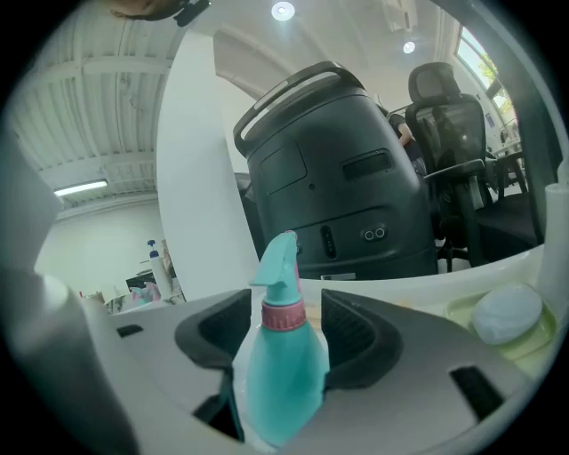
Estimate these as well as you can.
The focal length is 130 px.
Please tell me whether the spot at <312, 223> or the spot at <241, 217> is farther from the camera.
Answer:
The spot at <241, 217>.
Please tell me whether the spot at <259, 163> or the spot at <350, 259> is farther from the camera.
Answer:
The spot at <259, 163>.
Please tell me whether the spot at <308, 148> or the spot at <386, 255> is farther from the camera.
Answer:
The spot at <308, 148>.
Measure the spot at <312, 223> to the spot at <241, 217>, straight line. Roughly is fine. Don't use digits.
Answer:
Twenty-two centimetres.
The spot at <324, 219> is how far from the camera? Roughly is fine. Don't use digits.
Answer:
Thirty-three centimetres.
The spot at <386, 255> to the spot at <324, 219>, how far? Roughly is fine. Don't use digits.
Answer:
Seventeen centimetres.
